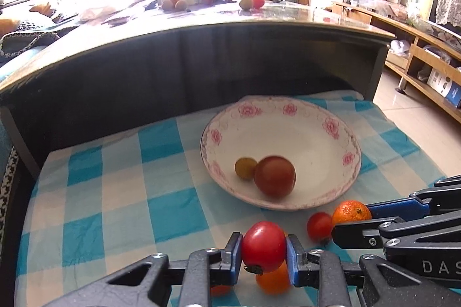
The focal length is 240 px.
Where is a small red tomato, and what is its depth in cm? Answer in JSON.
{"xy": [319, 226], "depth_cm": 21.6}
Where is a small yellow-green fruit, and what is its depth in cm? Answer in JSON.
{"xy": [245, 168], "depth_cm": 25.0}
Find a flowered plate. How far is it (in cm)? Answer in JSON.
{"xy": [327, 125], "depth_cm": 30.9}
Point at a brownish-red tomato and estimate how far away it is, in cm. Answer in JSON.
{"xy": [274, 177], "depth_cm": 22.7}
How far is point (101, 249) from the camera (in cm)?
19.7
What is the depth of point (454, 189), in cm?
12.5
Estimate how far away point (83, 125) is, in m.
0.264
